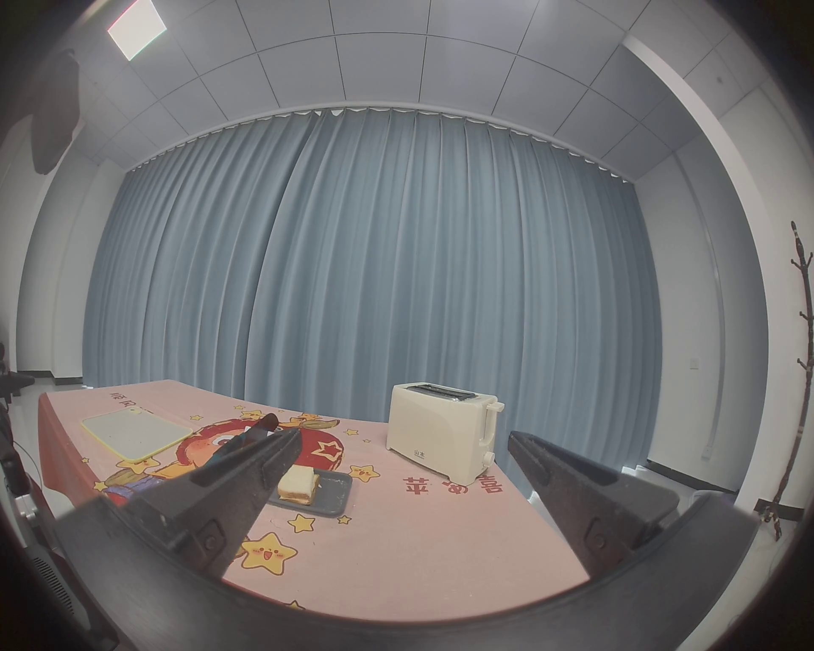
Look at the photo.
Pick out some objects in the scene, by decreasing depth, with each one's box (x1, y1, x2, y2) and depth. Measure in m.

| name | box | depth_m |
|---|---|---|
| blue curtain | [84, 110, 661, 483] | 1.181 |
| white toaster | [386, 383, 505, 486] | 0.380 |
| dark gray tray | [268, 469, 352, 517] | 0.294 |
| bread slice | [278, 465, 319, 505] | 0.266 |

